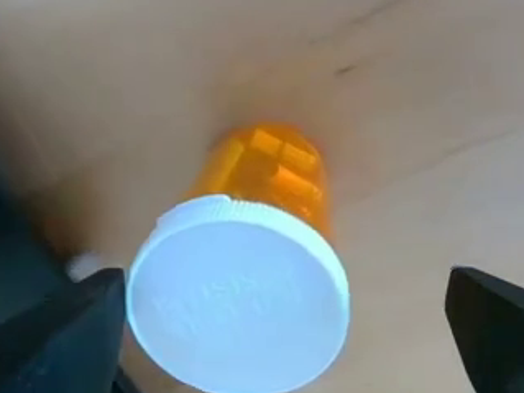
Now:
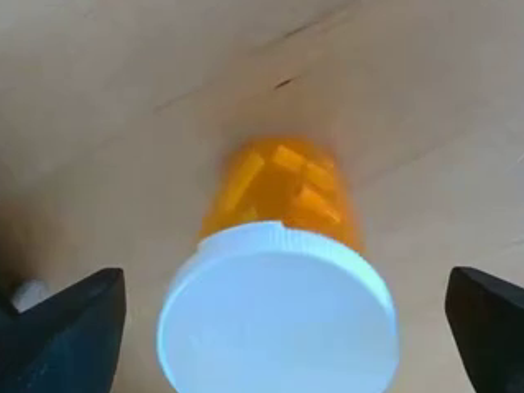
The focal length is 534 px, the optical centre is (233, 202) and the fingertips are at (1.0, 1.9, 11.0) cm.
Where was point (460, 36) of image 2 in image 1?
[506, 39]
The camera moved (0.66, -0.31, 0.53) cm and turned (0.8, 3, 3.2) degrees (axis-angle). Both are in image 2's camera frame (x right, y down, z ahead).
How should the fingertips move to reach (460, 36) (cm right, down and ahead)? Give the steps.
In image 1: (506, 39)
Lens distortion: small
Without the rotation = (506, 39) rotated by (-0.8, -3, -3.2) degrees = (462, 37)
Shift in x = 462 − 460 = 2 px, too small to triangulate
Depth by eye ≈ 13.5 cm
Right of the camera = (x − centre x) × depth / focal length = (460 − 233) × 13.5 / 534 = 5.7 cm
Down from the camera = (y − centre y) × depth / focal length = (36 − 202) × 13.5 / 534 = -4.2 cm
Offset = (right, down, depth) − fingertips = (5.7, -4.2, 13.5) − (1.0, 1.9, 11.0) = (4.7, -6.1, 2.5) cm
Between the fingers? no
